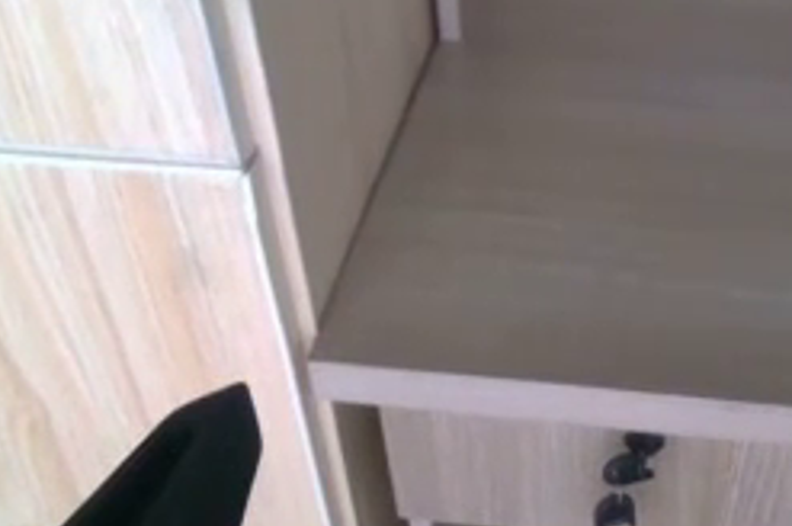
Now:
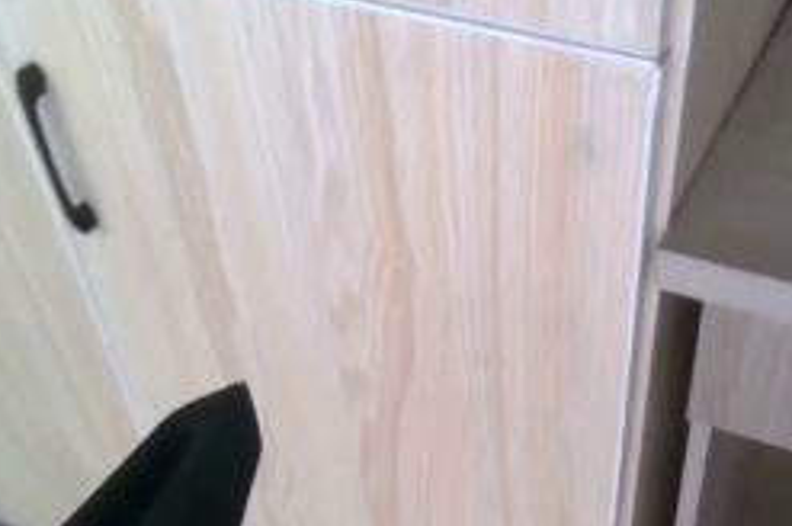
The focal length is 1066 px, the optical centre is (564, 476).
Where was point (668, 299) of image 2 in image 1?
[341, 408]
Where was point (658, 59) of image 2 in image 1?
[244, 165]
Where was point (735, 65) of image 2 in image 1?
[364, 134]
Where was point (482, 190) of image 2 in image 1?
[95, 327]
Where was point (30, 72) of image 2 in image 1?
out of view
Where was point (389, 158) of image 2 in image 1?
out of view
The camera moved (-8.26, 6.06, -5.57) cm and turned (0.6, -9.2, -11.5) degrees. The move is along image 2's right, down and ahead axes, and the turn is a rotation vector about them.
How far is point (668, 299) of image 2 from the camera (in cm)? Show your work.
Same point in image 1: (341, 408)
Lens distortion: small
Corrected for the turn = (341, 408) rotated by (-0.6, 9.2, 11.5) degrees = (531, 395)
Shift in x = 531 - 668 = -137 px
Pixels from centre = 531 - 564 = -33 px
Depth = (focal length * move right - pixels from centre * move ahead) / shift = (1066 * (-8.26) - (-33) * (-5.57)) / (-137) = (-8805.16 - 183.81) / (-137) = -8988.97 / (-137) = 65.6 cm
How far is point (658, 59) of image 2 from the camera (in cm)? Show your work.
Same point in image 1: (244, 165)
Lens distortion: small
Corrected for the turn = (244, 165) rotated by (-0.6, 9.2, 11.5) degrees = (487, 147)
Shift in x = 487 - 658 = -171 px
Pixels from centre = 487 - 564 = -77 px
Depth = (focal length * move right - pixels from centre * move ahead) / shift = (1066 * (-8.26) - (-77) * (-5.57)) / (-171) = (-8805.16 - 428.89) / (-171) = -9234.05 / (-171) = 54.0 cm
